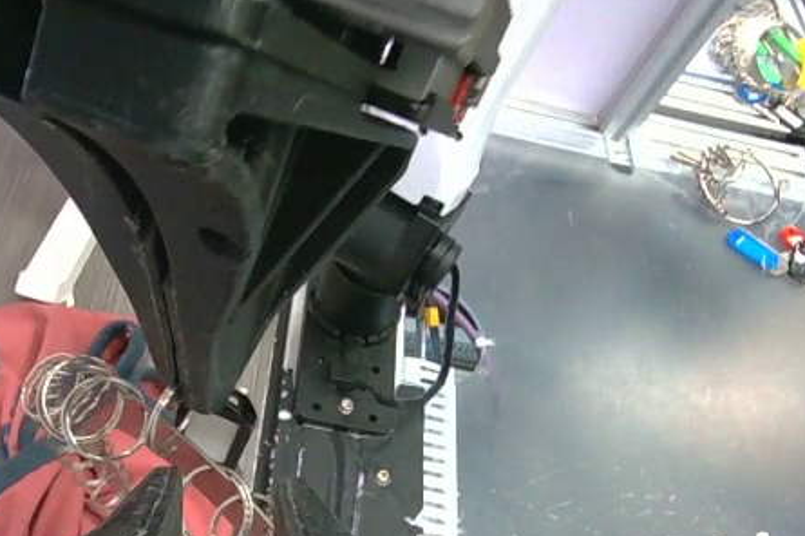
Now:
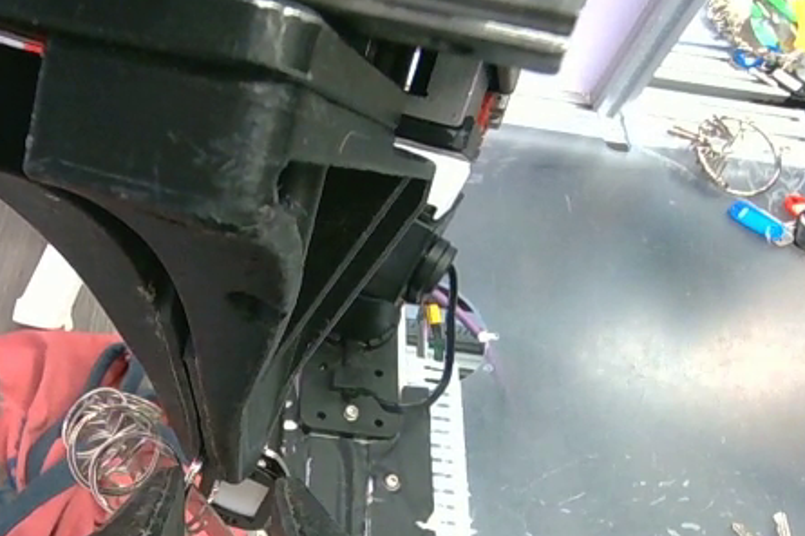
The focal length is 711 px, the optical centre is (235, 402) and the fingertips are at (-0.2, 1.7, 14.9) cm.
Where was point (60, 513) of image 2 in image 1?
[51, 481]
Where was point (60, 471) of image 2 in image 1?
[53, 440]
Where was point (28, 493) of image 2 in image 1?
[19, 459]
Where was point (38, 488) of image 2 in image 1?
[30, 455]
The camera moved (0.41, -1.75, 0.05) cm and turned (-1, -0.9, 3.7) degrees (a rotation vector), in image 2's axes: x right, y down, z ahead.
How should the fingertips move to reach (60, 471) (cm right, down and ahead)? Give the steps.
In image 1: (53, 440)
Lens distortion: small
Corrected for the turn = (53, 440) rotated by (1, 0.9, -3.7) degrees = (67, 439)
Shift in y = 439 - 471 = -32 px
Pixels from centre = 439 - 402 = 37 px
Depth = (focal length · move down - pixels from centre · move ahead) / shift = (711 · (-1.75) - 37 · 0.05) / (-32) = (-1244.25 - 1.85) / (-32) = -1246.1 / (-32) = 38.9 cm
Right of the camera = (x - centre x) · depth / focal length = (60 - 235) · 38.9 / 711 = -9.6 cm
Down from the camera = (y - centre y) · depth / focal length = (471 - 402) · 38.9 / 711 = 3.8 cm
From the fingertips = (right, down, depth) - fingertips = (-9.6, 3.8, 38.9) - (-0.2, 1.7, 14.9) = (-9.4, 2.1, 24.0) cm
Between the fingers? no
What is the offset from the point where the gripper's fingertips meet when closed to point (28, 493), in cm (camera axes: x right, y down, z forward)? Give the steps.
In image 1: (19, 459)
Lens distortion: small
Corrected for the turn = (19, 459) rotated by (1, 0.9, -3.7) degrees = (35, 460)
Shift in y = 460 - 493 = -33 px
Pixels from centre = 460 - 402 = 58 px
Depth = (focal length · move down - pixels from centre · move ahead) / shift = (711 · (-1.75) - 58 · 0.05) / (-33) = (-1244.25 - 2.9) / (-33) = -1247.15 / (-33) = 37.8 cm
Right of the camera = (x - centre x) · depth / focal length = (28 - 235) · 37.8 / 711 = -11.0 cm
Down from the camera = (y - centre y) · depth / focal length = (493 - 402) · 37.8 / 711 = 4.8 cm
From the fingertips = (right, down, depth) - fingertips = (-11.0, 4.8, 37.8) - (-0.2, 1.7, 14.9) = (-10.8, 3.1, 22.9) cm
Between the fingers? no
